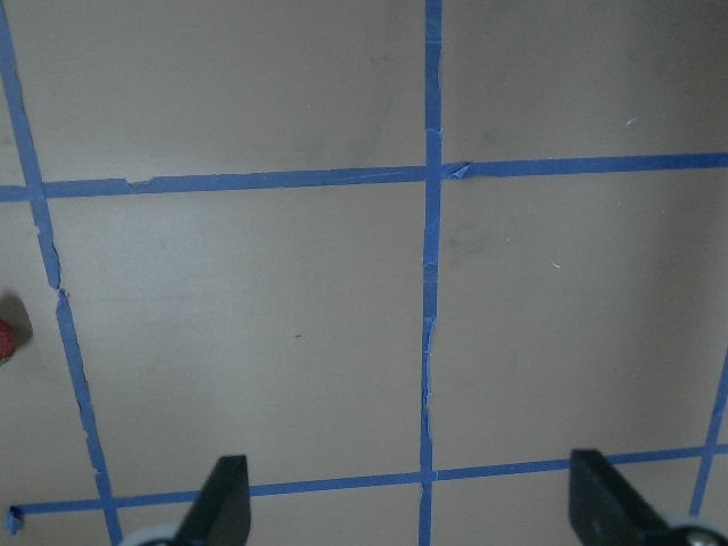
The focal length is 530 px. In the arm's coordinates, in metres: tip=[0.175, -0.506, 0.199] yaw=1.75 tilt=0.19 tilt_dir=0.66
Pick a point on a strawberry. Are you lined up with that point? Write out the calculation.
Strawberry: at (6, 330)
Spot straight below the gripper: (358, 280)
Gap right in the image ≈ -0.223 m
Gap up in the image ≈ -0.019 m
Image right, in the arm's axes = (cos(yaw), sin(yaw)) = (cos(1.75), sin(1.75)) = (-0.178, 0.984)
Image up, in the arm's axes = (-sin(yaw), cos(yaw)) = (-0.984, -0.178)
Move = gap right × image right + gap up × image up = -0.223 × (-0.178, 0.984) + (-0.019) × (-0.984, -0.178) = (0.058, -0.216) m
New position = tip + move = (0.175, -0.506) + (0.058, -0.216) = (0.233, -0.722) m
Length of the move = √(0.058² + (-0.216)²) = 0.224 m
Lined up (within 0.02 m)? 0.224 ≥ 0.02, so no
